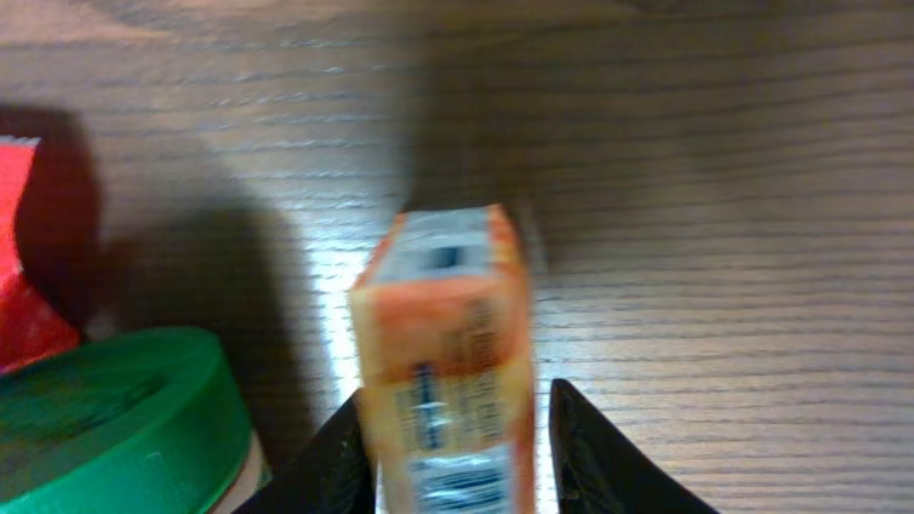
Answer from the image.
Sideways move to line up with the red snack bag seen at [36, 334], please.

left by 10.2 centimetres

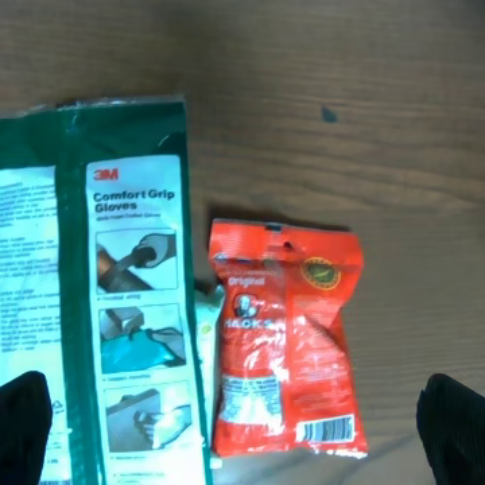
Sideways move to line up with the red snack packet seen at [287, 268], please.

right by 3.8 centimetres

